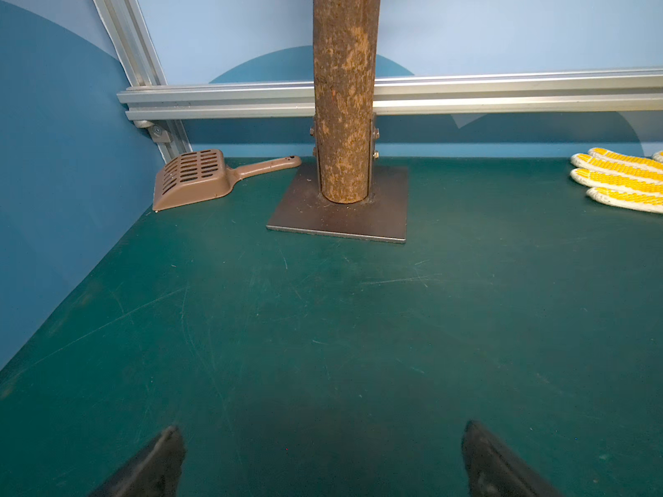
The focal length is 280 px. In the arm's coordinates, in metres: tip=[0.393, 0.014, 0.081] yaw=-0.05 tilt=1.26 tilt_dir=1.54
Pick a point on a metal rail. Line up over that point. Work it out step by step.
Metal rail: pixel (461, 94)
Going straight down, the gripper lands at: (333, 469)
Offset right in the picture: about 0.159 m
Offset up in the picture: about 0.319 m
Picture right, in the arm's axes = (cos(yaw), sin(yaw)) = (cos(-0.05), sin(-0.05)) = (0.999, -0.050)
Picture up, in the arm's axes = (-sin(yaw), cos(yaw)) = (0.050, 0.999)
Move = offset right * picture right + offset up * picture up = 0.159 * (0.999, -0.050) + 0.319 * (0.050, 0.999) = (0.175, 0.311) m
Goal = tip + move = (0.393, 0.014) + (0.175, 0.311) = (0.568, 0.325) m
Length of the move = sqrt(0.175^2 + 0.311^2) = 0.357 m
Already lined up (within 0.02 m)? 0.357 >= 0.02, so no
